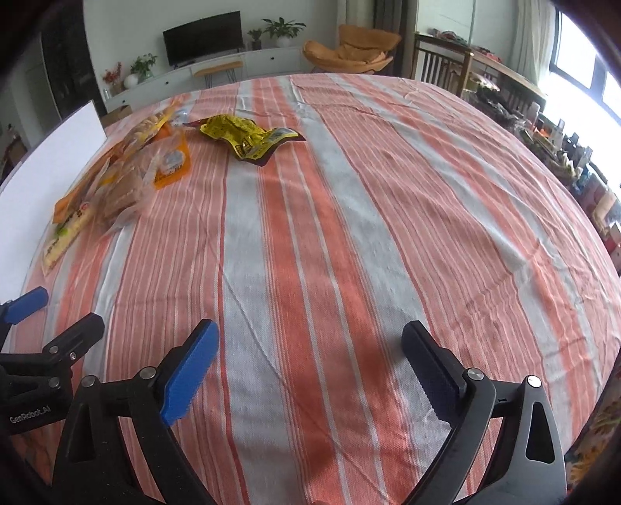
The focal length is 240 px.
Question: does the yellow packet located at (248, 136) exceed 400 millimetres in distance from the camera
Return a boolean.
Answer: false

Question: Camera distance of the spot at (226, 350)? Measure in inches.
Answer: Around 4.2 inches.

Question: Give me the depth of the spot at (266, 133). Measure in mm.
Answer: 206 millimetres.

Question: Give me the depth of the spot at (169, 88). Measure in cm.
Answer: Its depth is about 183.0 centimetres.

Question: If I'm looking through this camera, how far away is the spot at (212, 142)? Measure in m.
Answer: Looks like 0.229 metres.

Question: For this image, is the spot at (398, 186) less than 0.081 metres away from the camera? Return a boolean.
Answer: false

